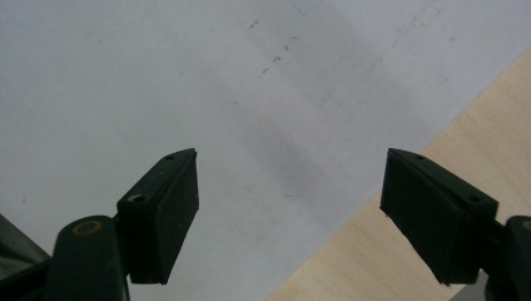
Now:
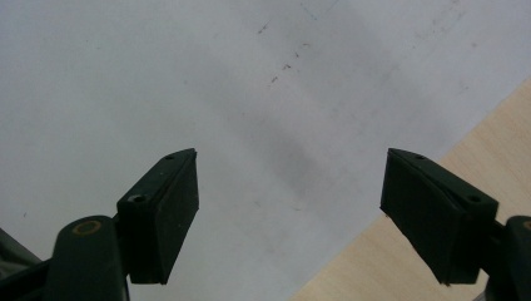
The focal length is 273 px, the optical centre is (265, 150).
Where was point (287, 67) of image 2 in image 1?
[277, 59]
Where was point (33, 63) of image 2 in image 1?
[38, 54]
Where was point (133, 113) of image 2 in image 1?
[131, 102]
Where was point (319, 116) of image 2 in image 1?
[308, 105]
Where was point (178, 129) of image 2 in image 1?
[174, 117]
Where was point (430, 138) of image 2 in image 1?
[413, 127]
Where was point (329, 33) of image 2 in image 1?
[317, 27]
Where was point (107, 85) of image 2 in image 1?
[107, 75]
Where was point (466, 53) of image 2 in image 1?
[445, 47]
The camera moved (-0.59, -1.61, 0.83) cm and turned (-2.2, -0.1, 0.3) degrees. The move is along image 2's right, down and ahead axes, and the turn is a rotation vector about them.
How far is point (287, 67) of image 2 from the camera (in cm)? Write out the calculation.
In image 1: (277, 59)
Lens distortion: small
Without the rotation = (277, 59) rotated by (2.2, 0.1, -0.3) degrees = (277, 47)
Shift in y = 47 - 67 = -20 px
Pixels from centre = 47 - 150 = -103 px
Depth = (focal length * move down - pixels from centre * move ahead) / shift = (273 * (-1.61) - (-103) * 0.83) / (-20) = (-439.53 - (-85.49)) / (-20) = -354.04 / (-20) = 17.7 cm
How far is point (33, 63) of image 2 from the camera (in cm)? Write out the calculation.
In image 1: (38, 54)
Lens distortion: small
Without the rotation = (38, 54) rotated by (2.2, 0.1, -0.3) degrees = (35, 43)
Shift in y = 43 - 63 = -20 px
Pixels from centre = 43 - 150 = -107 px
Depth = (focal length * move down - pixels from centre * move ahead) / shift = (273 * (-1.61) - (-107) * 0.83) / (-20) = (-439.53 - (-88.81)) / (-20) = -350.72 / (-20) = 17.5 cm
